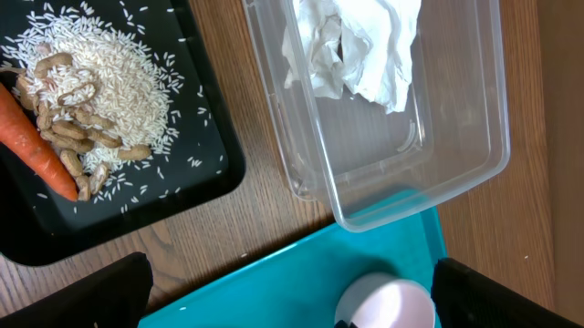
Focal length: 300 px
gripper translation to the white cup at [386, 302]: right: 0.105 m, down: 0.211 m and forward: 0.158 m
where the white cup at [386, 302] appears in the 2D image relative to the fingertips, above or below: below
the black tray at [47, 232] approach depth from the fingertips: 0.126 m
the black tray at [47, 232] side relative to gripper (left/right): left
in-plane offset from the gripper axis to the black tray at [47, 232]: left: 0.207 m and down: 0.089 m
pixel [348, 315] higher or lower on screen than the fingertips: lower
